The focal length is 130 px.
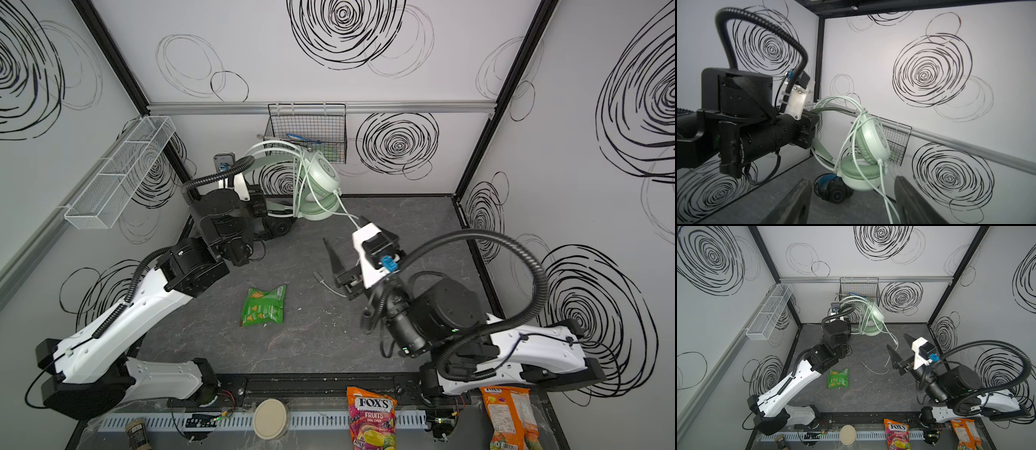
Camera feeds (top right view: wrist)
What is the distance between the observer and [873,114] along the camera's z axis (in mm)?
770

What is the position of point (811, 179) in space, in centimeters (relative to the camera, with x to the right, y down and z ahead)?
(-25.7, 39.5, 77.8)

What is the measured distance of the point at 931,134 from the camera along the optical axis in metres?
0.597

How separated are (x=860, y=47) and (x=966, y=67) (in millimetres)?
523

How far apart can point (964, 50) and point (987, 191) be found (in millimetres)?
581

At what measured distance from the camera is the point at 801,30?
2.469 ft

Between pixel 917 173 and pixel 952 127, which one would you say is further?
pixel 917 173

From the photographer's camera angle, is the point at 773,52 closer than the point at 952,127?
No

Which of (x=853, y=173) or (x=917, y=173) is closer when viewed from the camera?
(x=853, y=173)

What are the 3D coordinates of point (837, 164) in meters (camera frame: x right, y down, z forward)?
(-0.036, 0.115, 0.290)

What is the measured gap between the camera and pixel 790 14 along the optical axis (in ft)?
2.223

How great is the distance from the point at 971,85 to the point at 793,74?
67.3 centimetres

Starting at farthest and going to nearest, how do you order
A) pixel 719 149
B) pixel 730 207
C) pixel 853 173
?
pixel 730 207
pixel 853 173
pixel 719 149

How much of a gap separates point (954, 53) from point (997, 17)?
0.152 m

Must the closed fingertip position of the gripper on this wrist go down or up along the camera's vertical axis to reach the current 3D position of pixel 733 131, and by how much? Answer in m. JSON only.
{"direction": "up", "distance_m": 0.027}

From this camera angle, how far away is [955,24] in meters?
0.520

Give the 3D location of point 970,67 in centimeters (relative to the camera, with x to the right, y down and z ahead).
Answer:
(48.6, -17.2, 51.6)

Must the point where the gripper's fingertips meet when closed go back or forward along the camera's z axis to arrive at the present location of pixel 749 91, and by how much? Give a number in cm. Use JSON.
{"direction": "forward", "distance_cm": 5.9}

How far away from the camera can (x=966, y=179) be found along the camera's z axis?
0.578 meters

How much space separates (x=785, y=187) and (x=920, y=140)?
2.551ft

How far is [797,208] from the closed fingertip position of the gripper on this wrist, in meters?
0.038

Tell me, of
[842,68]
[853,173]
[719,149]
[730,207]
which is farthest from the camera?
[842,68]

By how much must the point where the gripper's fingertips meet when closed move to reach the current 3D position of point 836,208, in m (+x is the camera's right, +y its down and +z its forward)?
(-0.083, 0.410, 0.542)

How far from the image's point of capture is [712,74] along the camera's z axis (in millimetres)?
146

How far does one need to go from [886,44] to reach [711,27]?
73.1cm

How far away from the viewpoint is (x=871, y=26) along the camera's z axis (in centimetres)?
69.7

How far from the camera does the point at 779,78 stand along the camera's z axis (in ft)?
2.309
